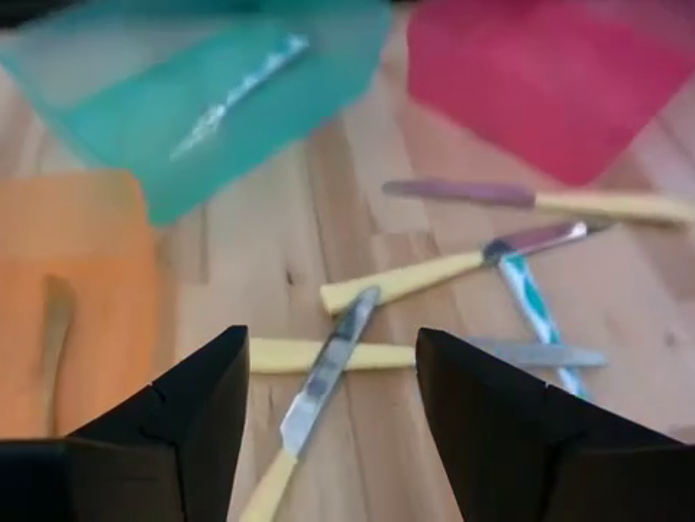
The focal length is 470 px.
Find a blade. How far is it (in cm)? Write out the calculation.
Location: (309, 403)
Edge pixels: (285, 449), (370, 287)
Size in pixels = sqrt((370 - 285)^2 + (449 - 287)^2) = 183 px
Actual size ≈ 10.6 cm
Distance = focal length * actual size / size in pixels = 470 * 10.6 / 183 = 27.2 cm
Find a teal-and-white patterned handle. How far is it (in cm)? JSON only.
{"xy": [514, 268], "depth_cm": 30.0}
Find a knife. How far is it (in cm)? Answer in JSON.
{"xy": [398, 282], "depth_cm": 29.8}
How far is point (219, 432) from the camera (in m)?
0.078
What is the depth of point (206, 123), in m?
0.388
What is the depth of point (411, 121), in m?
0.386
